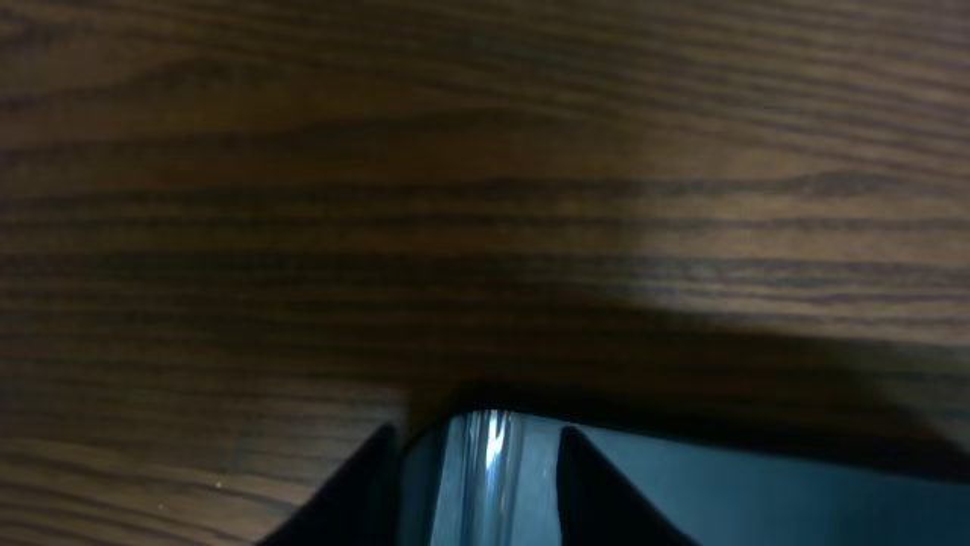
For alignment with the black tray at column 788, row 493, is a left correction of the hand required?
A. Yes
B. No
B

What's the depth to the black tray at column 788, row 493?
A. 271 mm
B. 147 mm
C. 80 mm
B

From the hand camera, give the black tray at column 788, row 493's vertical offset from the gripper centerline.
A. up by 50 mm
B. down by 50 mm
B

